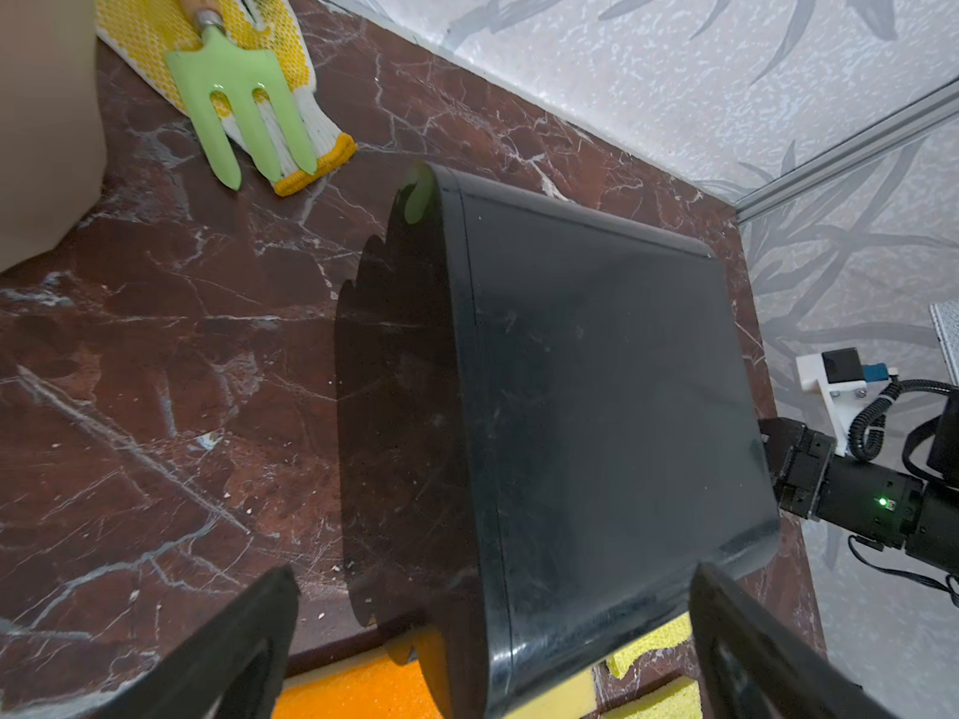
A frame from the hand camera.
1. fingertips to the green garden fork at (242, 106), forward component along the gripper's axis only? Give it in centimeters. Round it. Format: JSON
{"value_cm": 27}
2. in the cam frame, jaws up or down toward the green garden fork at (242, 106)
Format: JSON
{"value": "up"}
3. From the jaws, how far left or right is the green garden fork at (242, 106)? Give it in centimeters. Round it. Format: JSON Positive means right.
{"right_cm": -17}
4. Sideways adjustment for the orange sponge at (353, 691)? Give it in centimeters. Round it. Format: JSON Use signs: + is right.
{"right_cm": -8}
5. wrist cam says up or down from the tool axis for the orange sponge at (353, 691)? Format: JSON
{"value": "down"}
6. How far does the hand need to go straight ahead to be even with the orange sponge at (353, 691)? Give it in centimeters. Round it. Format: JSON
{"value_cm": 7}
